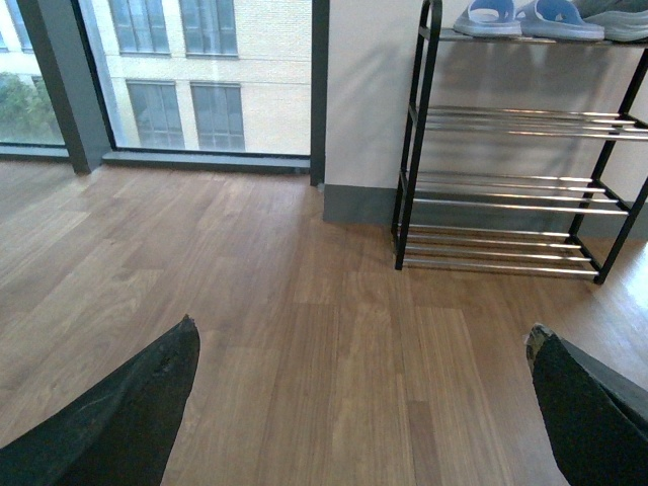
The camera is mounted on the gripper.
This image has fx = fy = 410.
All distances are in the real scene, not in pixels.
How far is the point at (x=186, y=179) located from the point at (x=400, y=252)?

0.88 m

Which one is more distant from the lens: the point at (x=309, y=421) or the point at (x=186, y=179)?

the point at (x=186, y=179)

What's the z-distance of the point at (x=357, y=263) from the camera?

1.01 m

Distance from the point at (x=191, y=281) to the point at (x=357, y=263)?

0.40 m

